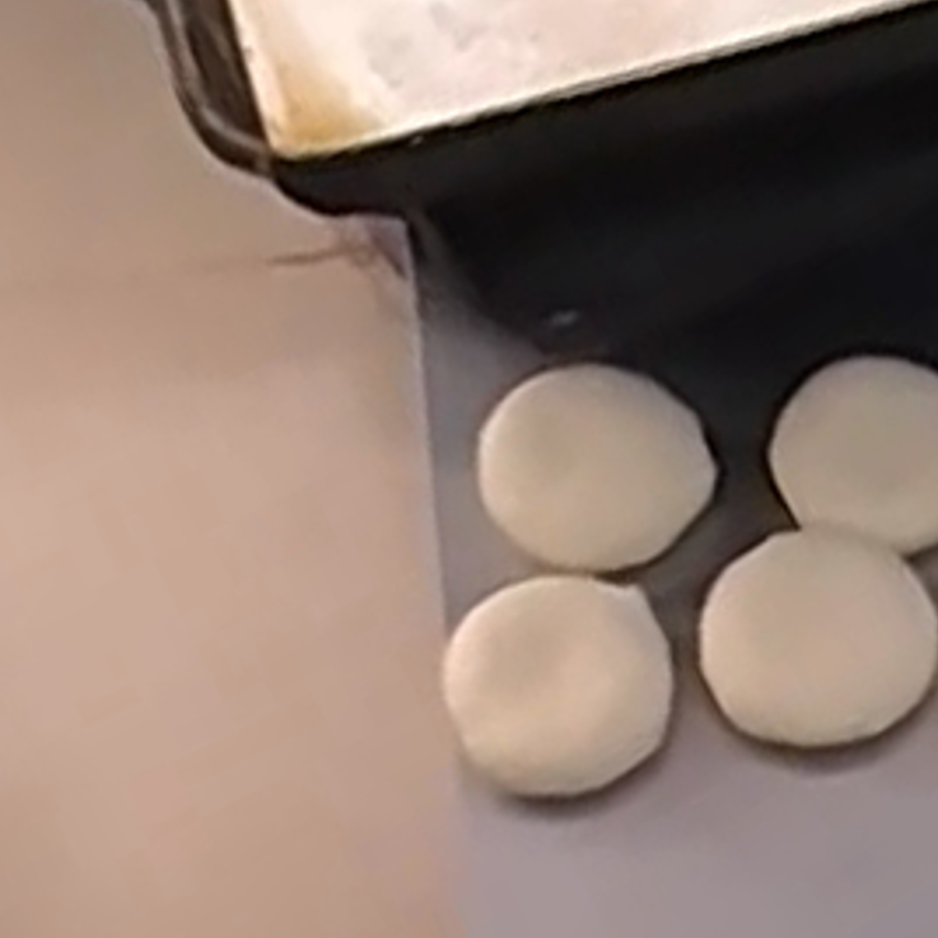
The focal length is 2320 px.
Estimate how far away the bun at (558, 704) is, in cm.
69.4
